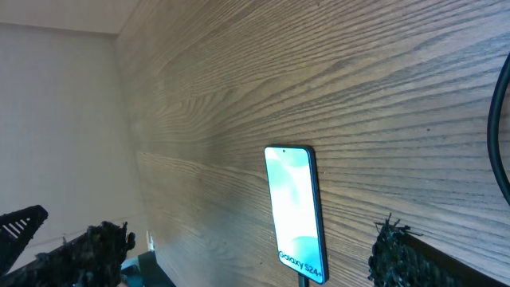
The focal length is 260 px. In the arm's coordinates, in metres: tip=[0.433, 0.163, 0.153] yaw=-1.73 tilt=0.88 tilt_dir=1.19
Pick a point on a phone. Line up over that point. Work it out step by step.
Phone: at (291, 167)
Spot straight below the gripper: (417, 154)
Gap right in the image ≈ -0.120 m
Gap up in the image ≈ -0.045 m
Image right, in the arm's axes = (cos(yaw), sin(yaw)) = (cos(-1.73), sin(-1.73)) = (-0.159, -0.987)
Image up, in the arm's axes = (-sin(yaw), cos(yaw)) = (0.987, -0.159)
Move = gap right × image right + gap up × image up = -0.120 × (-0.159, -0.987) + (-0.045) × (0.987, -0.159) = (-0.025, 0.126) m
New position = tip + move = (0.433, 0.163) + (-0.025, 0.126) = (0.408, 0.289) m
Distance to move = √((-0.025)² + 0.126²) = 0.128 m
Lined up already (within 0.02 m)? 0.128 ≥ 0.02, so no
